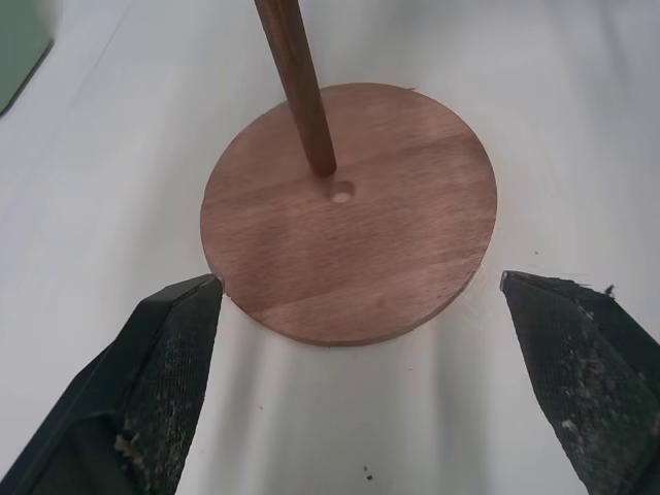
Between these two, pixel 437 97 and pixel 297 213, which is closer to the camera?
pixel 297 213

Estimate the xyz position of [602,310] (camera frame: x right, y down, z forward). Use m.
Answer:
(0.049, 0.011, 0.072)

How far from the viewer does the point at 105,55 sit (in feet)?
1.009

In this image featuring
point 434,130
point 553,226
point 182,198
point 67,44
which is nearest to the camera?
point 553,226

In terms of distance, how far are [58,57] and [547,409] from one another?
1.303 ft

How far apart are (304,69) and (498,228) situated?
0.111m

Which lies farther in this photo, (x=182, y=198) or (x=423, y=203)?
(x=182, y=198)

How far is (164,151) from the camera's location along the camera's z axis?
24.8 cm

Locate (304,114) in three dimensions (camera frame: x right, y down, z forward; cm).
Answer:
(-0.9, -5.1, 15.3)

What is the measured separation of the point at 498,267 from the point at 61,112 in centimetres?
30.7

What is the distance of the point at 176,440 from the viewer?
74mm

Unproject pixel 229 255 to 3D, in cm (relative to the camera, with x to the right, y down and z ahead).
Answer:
(-4.8, 0.3, 19.6)

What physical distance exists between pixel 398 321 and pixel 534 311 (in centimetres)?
8.2

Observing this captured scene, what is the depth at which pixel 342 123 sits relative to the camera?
0.707 feet

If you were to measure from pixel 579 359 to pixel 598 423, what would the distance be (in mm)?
11

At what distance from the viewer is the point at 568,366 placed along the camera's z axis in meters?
0.076

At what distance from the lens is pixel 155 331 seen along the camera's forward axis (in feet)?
0.229

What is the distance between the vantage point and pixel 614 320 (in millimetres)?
70

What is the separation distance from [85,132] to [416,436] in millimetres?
277

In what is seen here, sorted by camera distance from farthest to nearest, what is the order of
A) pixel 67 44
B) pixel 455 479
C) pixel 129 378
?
pixel 67 44
pixel 455 479
pixel 129 378

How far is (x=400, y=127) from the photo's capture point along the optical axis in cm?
20.7

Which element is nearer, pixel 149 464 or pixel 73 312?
pixel 149 464

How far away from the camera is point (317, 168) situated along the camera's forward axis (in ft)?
0.634
